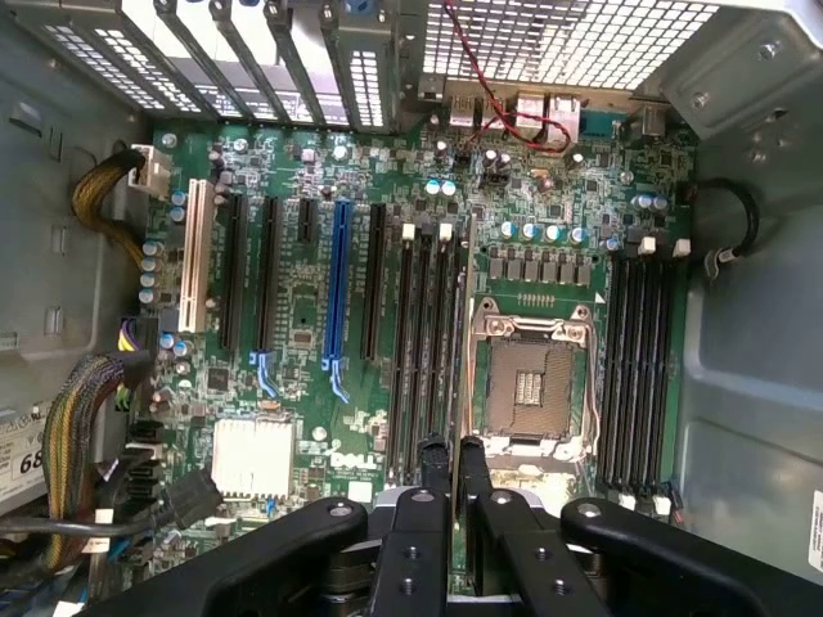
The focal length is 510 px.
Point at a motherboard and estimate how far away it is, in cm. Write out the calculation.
Location: (355, 296)
Edges: (158, 351), (681, 338)
Span in the image = sqrt((681 - 158)^2 + (351 - 338)^2) = 523 px
Actual span: about 30.4 cm
Distance from the camera = focal length * actual span / span in the image = 510 * 30.4 / 523 = 29.6 cm
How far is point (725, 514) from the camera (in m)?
0.25
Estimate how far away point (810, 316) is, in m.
0.21
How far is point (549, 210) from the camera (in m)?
0.30
